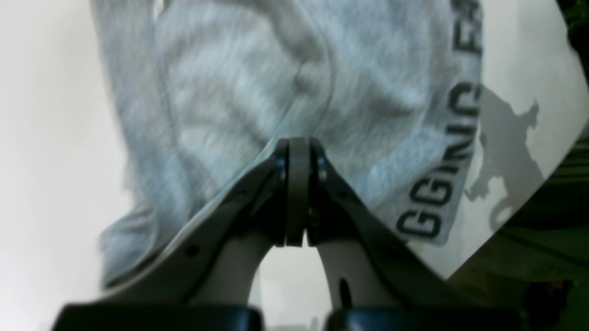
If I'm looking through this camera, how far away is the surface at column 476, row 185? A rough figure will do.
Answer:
0.28 metres.
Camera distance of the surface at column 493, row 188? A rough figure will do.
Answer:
0.29 metres.
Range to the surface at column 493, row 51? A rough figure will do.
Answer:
0.31 metres.
